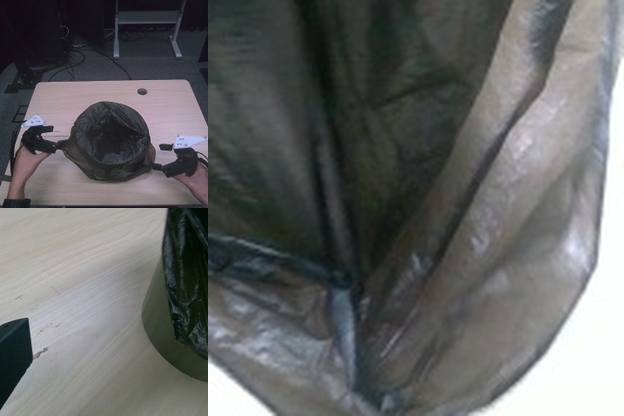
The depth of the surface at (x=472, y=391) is 17 cm.
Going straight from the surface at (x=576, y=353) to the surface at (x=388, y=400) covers 5 cm.
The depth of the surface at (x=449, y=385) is 17 cm.
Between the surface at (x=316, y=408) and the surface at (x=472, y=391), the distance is 4 cm.
